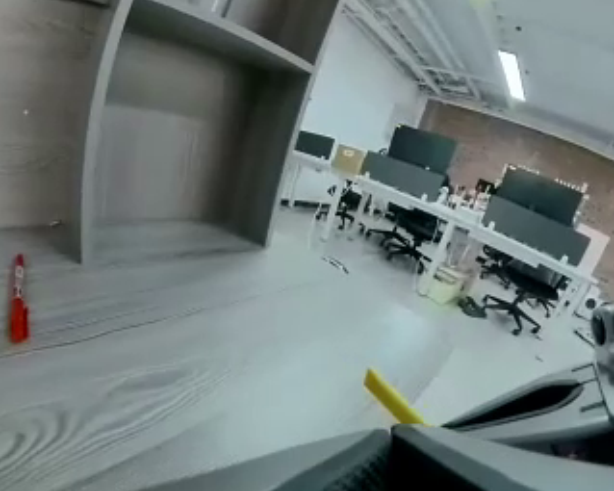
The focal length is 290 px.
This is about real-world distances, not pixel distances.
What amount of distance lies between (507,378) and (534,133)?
13.840ft

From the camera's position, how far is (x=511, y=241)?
5.754ft

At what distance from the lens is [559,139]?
337.0 centimetres

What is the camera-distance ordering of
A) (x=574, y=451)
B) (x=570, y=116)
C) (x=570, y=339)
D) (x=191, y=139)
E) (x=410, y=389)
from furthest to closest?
(x=570, y=116) → (x=570, y=339) → (x=191, y=139) → (x=410, y=389) → (x=574, y=451)

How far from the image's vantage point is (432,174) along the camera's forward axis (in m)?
2.230

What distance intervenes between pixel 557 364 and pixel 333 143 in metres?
2.923

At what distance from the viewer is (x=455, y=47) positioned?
318.6 centimetres

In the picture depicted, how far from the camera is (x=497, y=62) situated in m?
2.996

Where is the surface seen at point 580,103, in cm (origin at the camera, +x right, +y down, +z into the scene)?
(351.5, -212.4, 266.1)

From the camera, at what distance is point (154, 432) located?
0.152 meters

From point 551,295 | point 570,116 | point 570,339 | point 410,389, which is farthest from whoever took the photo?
point 570,116

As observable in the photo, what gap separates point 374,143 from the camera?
460.4cm

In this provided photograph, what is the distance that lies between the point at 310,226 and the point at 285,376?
10.816 feet

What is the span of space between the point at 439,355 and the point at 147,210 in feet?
1.524

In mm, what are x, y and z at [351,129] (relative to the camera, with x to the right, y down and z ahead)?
(601, -1731, 4217)

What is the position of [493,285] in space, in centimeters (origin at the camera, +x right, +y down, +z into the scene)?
(224.4, 46.7, 301.0)

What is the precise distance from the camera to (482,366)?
4.935 ft

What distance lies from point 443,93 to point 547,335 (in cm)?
439.8

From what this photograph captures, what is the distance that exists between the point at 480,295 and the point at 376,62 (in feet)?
11.959

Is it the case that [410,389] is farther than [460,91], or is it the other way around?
[460,91]

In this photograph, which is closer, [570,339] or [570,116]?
[570,339]

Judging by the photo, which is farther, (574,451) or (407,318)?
(407,318)

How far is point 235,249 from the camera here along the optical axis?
0.438 m
